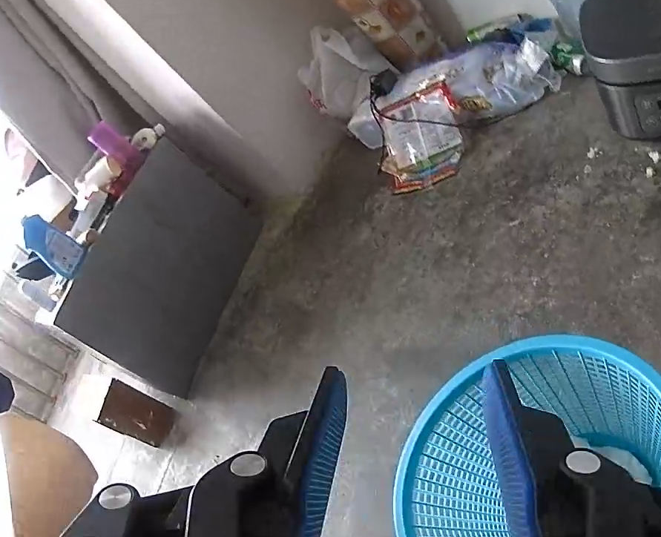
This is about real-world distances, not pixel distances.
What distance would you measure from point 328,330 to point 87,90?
105.7 cm

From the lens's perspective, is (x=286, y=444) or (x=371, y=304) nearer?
(x=286, y=444)

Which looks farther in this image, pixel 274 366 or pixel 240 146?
pixel 240 146

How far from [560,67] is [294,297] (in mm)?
793

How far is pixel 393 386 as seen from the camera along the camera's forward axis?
0.714 metres

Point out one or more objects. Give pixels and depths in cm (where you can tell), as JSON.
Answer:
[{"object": "white bag", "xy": [630, 463]}, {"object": "basket", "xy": [609, 379], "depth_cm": 32.4}]

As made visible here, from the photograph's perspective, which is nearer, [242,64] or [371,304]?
[371,304]

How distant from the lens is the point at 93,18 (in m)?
0.983

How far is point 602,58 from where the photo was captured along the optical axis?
0.525 m

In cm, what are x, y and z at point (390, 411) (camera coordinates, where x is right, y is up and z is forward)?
(9.0, -22.4, 69.0)

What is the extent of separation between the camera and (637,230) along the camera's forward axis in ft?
1.814

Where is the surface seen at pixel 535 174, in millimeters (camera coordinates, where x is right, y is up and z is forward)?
(365, 172, 755)

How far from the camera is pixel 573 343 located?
0.323 meters

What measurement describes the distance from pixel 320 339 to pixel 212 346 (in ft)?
1.372

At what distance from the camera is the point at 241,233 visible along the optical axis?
1.300 m

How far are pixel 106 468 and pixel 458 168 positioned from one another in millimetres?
1387

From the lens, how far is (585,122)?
2.417 feet

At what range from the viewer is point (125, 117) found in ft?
4.270
